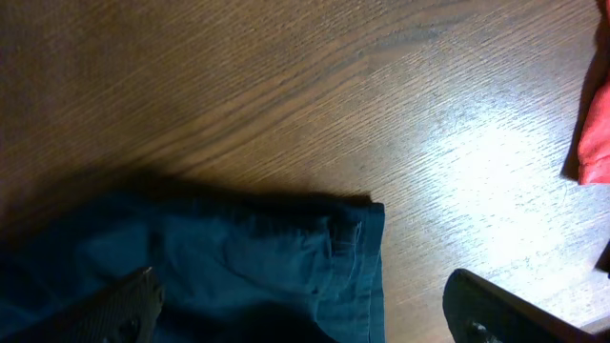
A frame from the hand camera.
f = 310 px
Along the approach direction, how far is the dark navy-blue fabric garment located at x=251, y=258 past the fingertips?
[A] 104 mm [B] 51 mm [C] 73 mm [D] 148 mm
C
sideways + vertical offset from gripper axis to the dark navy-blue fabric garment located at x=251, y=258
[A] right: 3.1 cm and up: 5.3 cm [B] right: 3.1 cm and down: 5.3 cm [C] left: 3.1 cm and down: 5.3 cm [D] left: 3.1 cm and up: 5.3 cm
C
